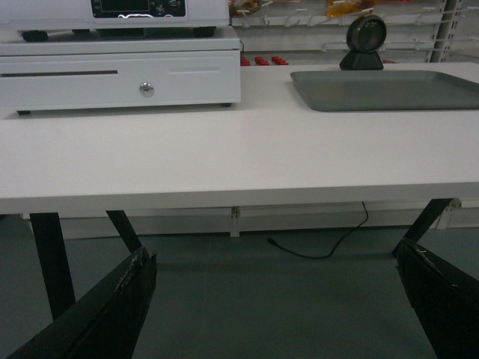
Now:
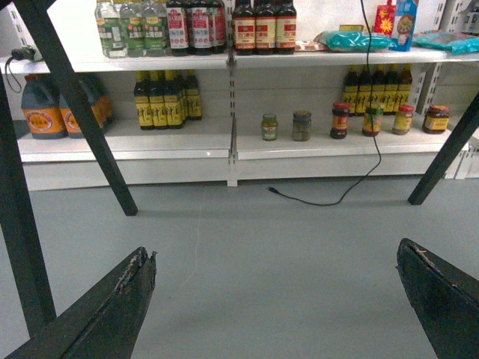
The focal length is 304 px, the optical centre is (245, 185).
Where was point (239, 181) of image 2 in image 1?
[240, 232]
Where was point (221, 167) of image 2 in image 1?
[224, 220]
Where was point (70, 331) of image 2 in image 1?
on the gripper
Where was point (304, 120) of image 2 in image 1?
hidden
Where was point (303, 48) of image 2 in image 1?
hidden
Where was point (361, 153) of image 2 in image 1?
[350, 209]
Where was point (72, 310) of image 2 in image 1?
on the gripper
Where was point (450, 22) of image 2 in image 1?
hidden
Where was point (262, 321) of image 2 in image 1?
out of view
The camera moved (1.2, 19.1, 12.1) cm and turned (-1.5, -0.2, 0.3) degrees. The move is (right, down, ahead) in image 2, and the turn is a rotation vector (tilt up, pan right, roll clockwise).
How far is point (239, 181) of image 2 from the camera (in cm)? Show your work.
In image 1: (240, 232)
Lens distortion: small
With the camera's turn undone = (240, 232) rotated by (1.5, 0.2, -0.3) degrees = (241, 224)
Parallax in y = 224 − 181 = 43 px
Pixels from centre = 224 − 185 = 39 px
Depth = (focal length × move down − pixels from centre × move ahead) ÷ parallax = (304 × 19.1 − 39 × 12.1) ÷ 43 = (5806.4 − 471.9) ÷ 43 = 5334.5 ÷ 43 = 124.1 cm
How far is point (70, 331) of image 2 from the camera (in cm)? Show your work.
In image 1: it moves with the camera, so can't triangulate
Depth ≈ 6.5 cm
